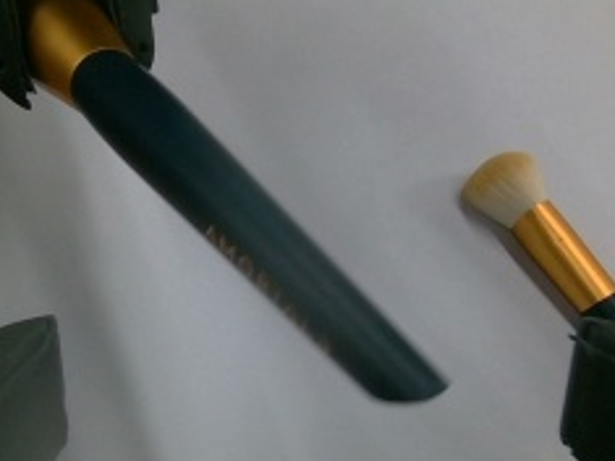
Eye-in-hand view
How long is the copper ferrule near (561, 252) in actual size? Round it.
about 2 in
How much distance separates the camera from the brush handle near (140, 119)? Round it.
about 4 in
